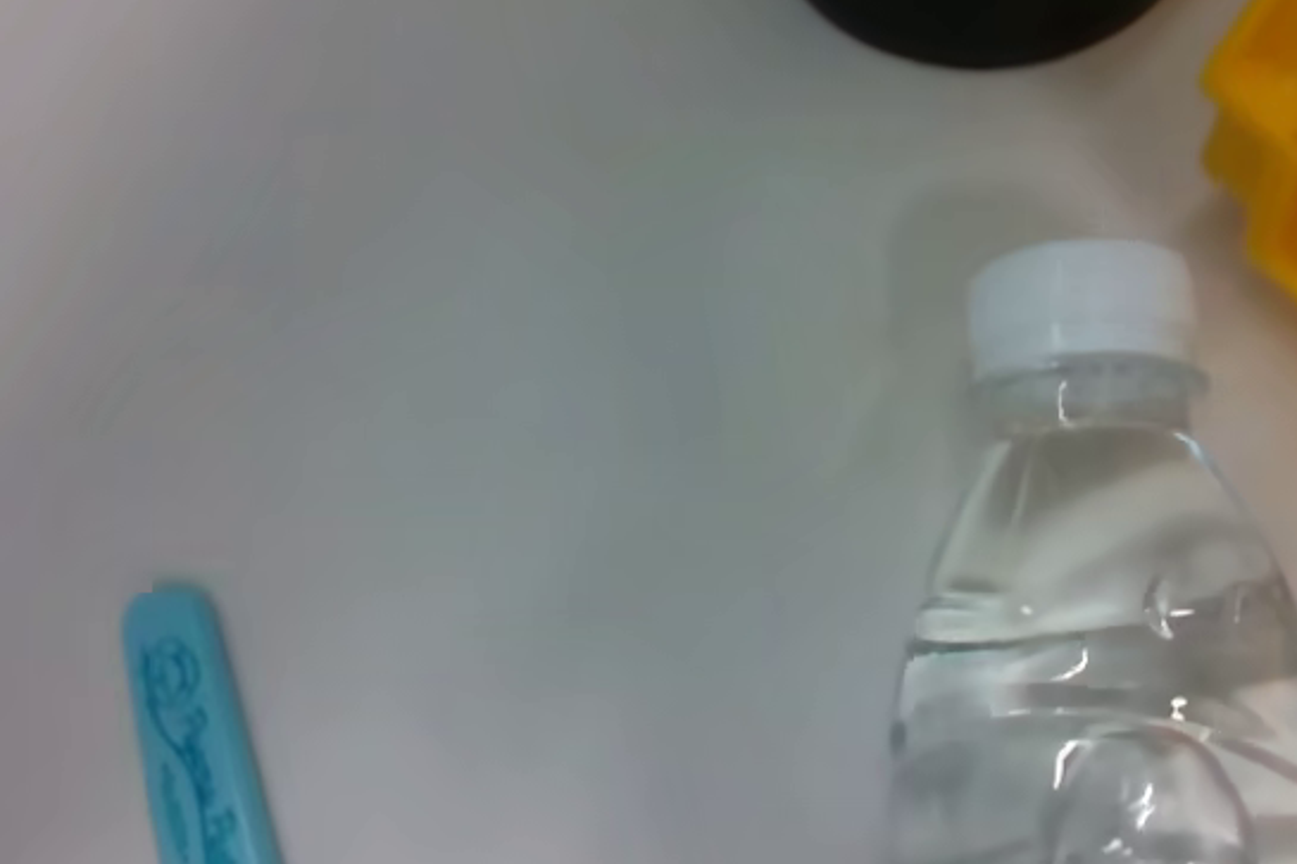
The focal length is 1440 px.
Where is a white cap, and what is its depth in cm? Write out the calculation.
Position in the image: (1129, 317)
Edge pixels: (1076, 240), (1085, 352)
Apparent size = √((1085 − 1076)² + (352 − 240)²) = 112 px
True size ≈ 1.6 cm
Depth = focal length × true size / apparent size = 1440 × 1.6 / 112 = 20.6 cm
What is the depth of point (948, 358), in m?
0.237
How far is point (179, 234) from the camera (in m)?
0.259
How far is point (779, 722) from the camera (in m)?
0.224
